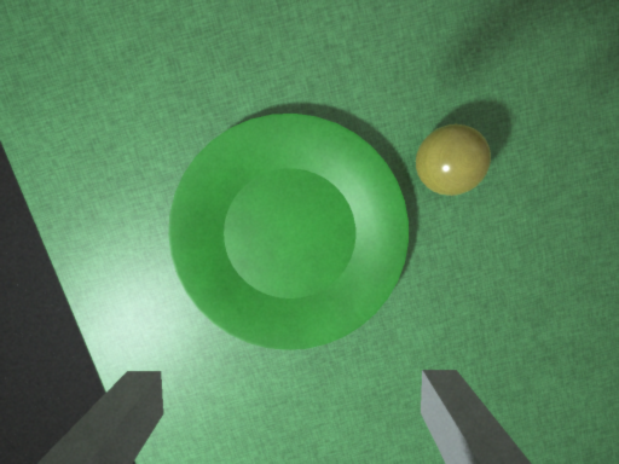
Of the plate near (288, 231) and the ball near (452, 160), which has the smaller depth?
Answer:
The ball
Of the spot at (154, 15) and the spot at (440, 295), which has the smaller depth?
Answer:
The spot at (154, 15)
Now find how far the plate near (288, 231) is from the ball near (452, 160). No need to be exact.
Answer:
17 cm
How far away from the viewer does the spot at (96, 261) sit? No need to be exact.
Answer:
38 cm
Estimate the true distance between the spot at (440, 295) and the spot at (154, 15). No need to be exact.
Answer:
41 cm
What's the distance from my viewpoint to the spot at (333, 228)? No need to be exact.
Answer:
38 cm
